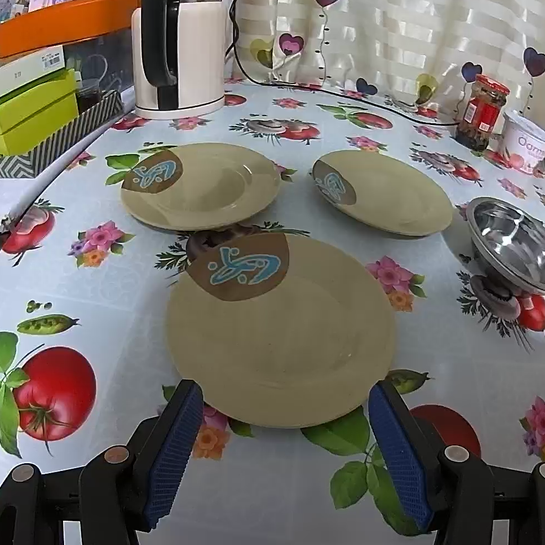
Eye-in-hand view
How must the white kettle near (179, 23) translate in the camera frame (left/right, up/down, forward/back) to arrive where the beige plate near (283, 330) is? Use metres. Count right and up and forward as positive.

(0.134, -0.376, -0.095)

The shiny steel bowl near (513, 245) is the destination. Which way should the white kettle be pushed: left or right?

right

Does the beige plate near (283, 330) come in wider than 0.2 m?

Nope.

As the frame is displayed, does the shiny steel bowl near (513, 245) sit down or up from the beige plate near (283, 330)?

up

